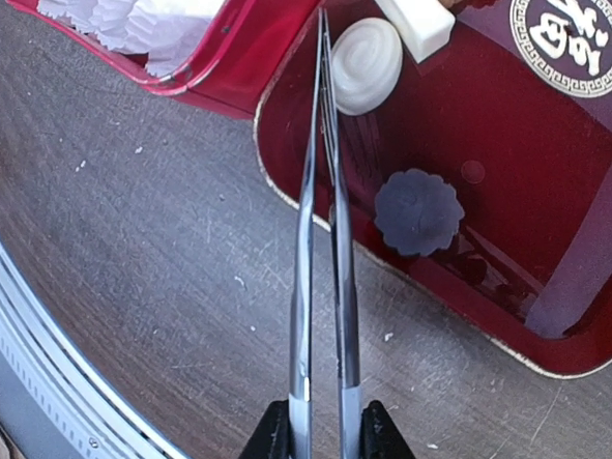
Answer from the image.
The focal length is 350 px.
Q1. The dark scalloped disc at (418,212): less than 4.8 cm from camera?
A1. no

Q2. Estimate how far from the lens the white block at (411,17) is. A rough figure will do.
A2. approximately 10 cm

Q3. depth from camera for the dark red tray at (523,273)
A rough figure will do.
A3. approximately 12 cm

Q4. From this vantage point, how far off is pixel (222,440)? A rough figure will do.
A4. approximately 17 cm

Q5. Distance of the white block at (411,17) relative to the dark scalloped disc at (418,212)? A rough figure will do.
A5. approximately 7 cm

